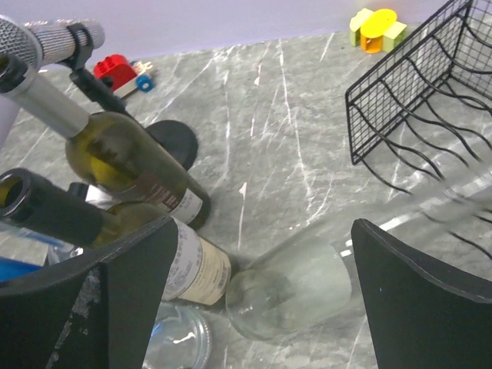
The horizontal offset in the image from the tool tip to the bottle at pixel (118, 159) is 14 cm left.
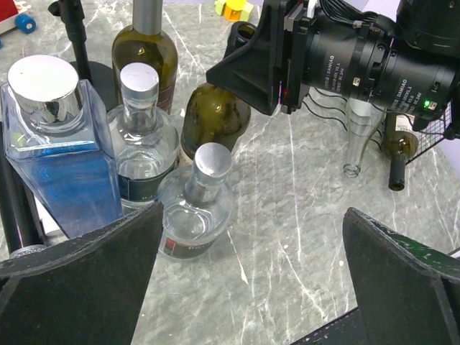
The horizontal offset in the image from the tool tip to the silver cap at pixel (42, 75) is 12 cm left.
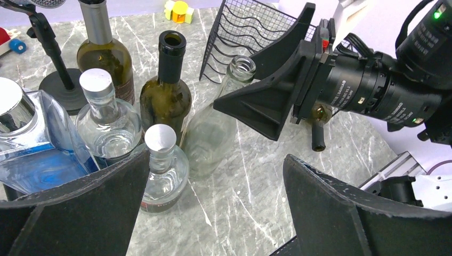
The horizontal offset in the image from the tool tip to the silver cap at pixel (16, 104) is 14 cm left.
